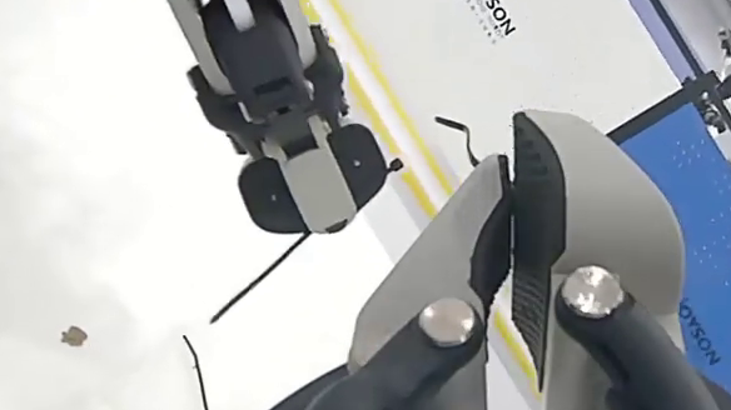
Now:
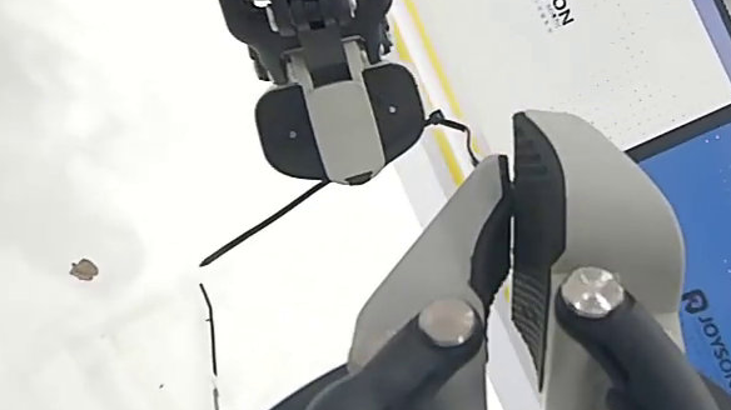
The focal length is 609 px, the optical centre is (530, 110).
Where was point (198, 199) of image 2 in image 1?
[171, 260]
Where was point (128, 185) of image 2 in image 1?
[104, 257]
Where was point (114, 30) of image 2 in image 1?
[71, 113]
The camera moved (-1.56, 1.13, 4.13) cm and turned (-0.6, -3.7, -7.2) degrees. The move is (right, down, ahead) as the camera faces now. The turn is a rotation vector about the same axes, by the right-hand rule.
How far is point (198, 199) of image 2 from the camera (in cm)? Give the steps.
Same point in image 1: (171, 260)
Lens distortion: small
Corrected for the turn = (171, 260) rotated by (0.6, 3.7, 7.2) degrees = (208, 206)
Disparity in x = 208 - 198 = 10 px
Pixels from centre = 208 - 530 = -322 px
Depth = (focal length × move right - pixels from centre × move ahead) / disparity = (609 × (-1.56) - (-322) × 4.13) / 10 = (-950.04 - (-1329.86)) / 10 = 379.82 / 10 = 38.0 cm
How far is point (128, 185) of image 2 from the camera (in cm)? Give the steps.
Same point in image 1: (104, 257)
Lens distortion: small
Corrected for the turn = (104, 257) rotated by (0.6, 3.7, 7.2) degrees = (147, 195)
Disparity in x = 147 - 128 = 19 px
Pixels from centre = 147 - 530 = -383 px
Depth = (focal length × move right - pixels from centre × move ahead) / disparity = (609 × (-1.56) - (-383) × 4.13) / 19 = (-950.04 - (-1581.79)) / 19 = 631.75 / 19 = 33.2 cm
